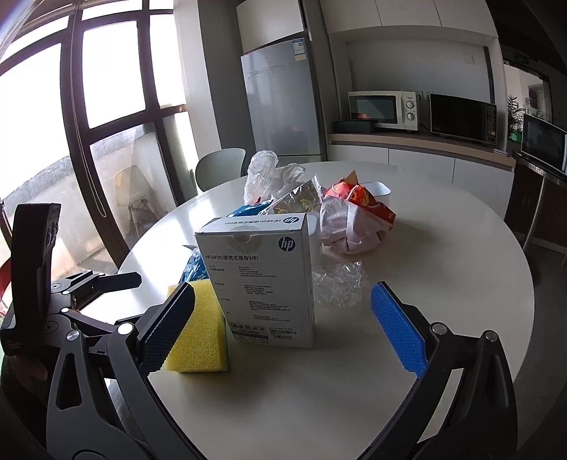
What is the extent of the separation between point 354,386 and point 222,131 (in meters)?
1.59

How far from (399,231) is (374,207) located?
101 mm

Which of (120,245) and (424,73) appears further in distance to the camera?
(120,245)

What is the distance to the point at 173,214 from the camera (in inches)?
19.90

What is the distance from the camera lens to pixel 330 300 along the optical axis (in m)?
0.22

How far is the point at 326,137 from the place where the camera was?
4.145 feet

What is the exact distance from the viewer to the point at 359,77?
1.33m

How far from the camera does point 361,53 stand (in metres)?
1.20

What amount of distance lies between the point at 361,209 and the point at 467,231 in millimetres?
215

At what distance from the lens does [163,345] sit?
71mm

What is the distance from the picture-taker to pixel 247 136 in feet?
5.11

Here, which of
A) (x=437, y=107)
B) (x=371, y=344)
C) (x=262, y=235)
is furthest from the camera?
(x=437, y=107)

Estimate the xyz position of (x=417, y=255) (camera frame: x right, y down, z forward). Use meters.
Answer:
(0.179, 0.042, 0.250)

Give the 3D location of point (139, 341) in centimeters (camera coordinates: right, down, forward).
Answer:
(-5.4, 4.4, 6.0)

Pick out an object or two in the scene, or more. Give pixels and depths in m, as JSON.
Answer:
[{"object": "red snack bag", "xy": [358, 216], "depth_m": 0.243}, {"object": "sponge", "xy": [200, 333], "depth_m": 0.162}, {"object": "fridge", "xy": [284, 102], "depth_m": 1.198}, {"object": "HP box", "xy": [265, 272], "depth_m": 0.142}]

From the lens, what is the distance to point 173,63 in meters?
1.31

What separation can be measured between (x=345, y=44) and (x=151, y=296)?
1.87 m

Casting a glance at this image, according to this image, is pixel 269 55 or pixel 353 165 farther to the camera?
pixel 269 55
